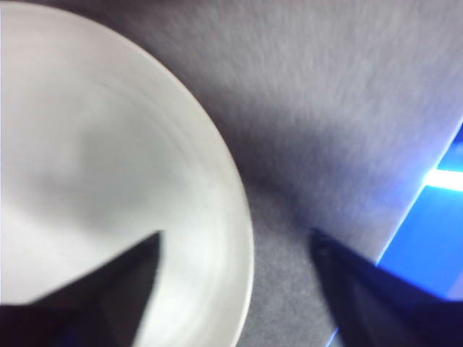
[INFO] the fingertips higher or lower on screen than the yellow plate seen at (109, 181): lower
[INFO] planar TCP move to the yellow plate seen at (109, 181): left by 0.058 m and up by 0.016 m
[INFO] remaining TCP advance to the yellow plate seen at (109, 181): 0.026 m
